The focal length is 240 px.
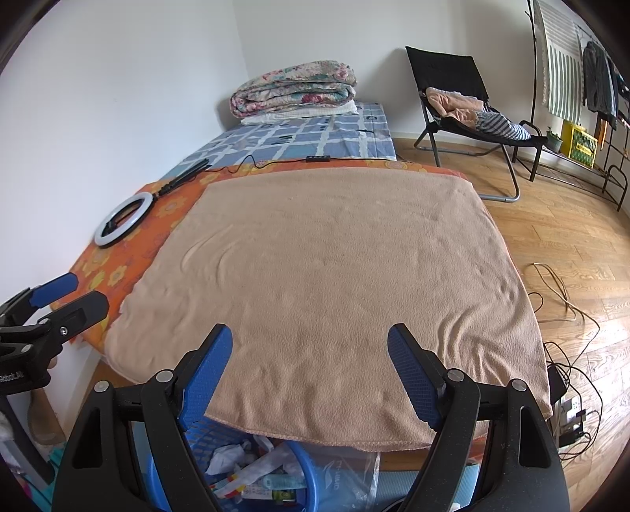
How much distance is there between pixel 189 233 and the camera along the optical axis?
1.472 feet

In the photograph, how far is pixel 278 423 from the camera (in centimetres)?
20.4

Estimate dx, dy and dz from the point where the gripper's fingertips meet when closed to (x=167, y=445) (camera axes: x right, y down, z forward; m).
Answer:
(-0.039, 0.013, -0.087)

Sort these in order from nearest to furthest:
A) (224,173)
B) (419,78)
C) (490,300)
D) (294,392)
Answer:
(294,392) → (490,300) → (224,173) → (419,78)

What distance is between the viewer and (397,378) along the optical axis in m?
0.221

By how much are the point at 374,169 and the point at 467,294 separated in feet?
1.148

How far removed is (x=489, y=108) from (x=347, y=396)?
5.436 ft

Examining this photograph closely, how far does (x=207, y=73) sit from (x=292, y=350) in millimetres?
1534

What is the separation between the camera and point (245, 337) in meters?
0.277

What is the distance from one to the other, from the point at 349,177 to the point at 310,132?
55.1 centimetres

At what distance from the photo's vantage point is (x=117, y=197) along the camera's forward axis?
0.685 m

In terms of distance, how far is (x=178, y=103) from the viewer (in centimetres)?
87.8

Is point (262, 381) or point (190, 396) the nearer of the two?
point (190, 396)

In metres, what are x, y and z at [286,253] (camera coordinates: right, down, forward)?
(-0.037, -0.012, 0.366)

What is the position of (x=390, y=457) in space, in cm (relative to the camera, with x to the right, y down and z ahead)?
(16.4, 40.3, 35.5)

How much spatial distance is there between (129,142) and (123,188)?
19.4 cm

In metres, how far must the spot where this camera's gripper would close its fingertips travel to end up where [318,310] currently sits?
0.163

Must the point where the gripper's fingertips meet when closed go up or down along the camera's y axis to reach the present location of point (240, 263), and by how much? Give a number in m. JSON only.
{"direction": "up", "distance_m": 0.034}

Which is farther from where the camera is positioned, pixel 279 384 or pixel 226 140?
pixel 226 140

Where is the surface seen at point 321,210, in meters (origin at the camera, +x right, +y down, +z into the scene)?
(0.021, -0.094, 0.434)

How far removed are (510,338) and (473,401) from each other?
0.851 feet

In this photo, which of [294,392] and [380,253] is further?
[380,253]

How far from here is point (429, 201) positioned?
0.423 metres

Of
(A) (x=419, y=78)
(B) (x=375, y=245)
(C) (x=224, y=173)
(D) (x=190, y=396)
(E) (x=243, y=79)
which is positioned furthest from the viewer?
(E) (x=243, y=79)

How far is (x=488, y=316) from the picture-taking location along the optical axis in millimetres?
243

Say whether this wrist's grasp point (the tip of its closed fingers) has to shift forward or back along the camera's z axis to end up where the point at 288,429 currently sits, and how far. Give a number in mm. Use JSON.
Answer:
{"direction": "forward", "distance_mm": 70}

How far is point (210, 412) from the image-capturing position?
21.4 centimetres
